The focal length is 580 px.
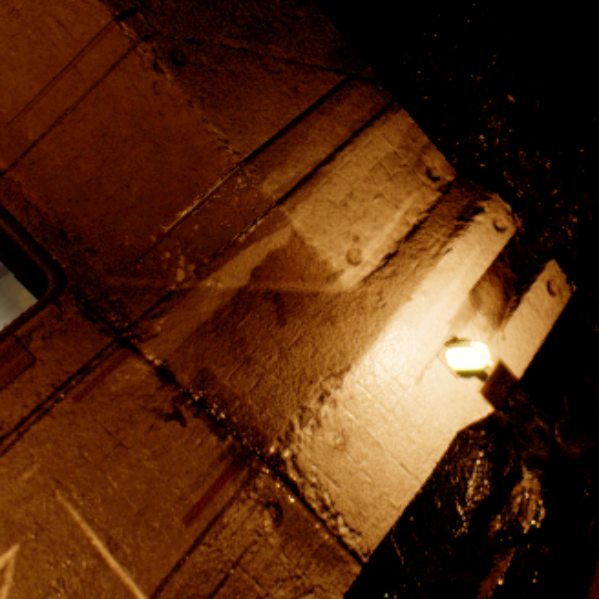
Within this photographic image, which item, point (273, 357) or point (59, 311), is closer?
point (273, 357)

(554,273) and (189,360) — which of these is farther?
(554,273)

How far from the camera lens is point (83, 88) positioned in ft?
7.78

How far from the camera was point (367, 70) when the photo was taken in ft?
8.69

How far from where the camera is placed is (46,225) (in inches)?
102

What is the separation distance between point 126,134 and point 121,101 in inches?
5.4

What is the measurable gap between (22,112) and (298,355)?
5.04 ft

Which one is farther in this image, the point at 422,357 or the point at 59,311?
the point at 59,311

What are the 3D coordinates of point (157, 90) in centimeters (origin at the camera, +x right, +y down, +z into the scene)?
(-58, -86, 232)

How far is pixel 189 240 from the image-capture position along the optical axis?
2.54m

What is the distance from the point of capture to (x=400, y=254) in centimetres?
256

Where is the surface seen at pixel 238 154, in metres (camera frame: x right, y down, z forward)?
(-0.25, -0.61, 2.37)

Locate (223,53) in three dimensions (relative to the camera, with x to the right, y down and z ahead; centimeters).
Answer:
(-33, -106, 239)

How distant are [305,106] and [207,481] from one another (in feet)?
5.02

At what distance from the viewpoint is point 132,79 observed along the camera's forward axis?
7.61 ft

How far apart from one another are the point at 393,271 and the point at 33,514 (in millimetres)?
1553

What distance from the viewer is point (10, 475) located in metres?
2.28

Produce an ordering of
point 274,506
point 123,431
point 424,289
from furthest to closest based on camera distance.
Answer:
point 424,289 > point 123,431 > point 274,506

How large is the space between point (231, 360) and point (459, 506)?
1.01 m

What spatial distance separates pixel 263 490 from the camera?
2152 millimetres

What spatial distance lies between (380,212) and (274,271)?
541mm

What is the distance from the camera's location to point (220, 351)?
2425mm

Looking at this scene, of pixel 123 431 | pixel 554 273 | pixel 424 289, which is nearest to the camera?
pixel 123 431
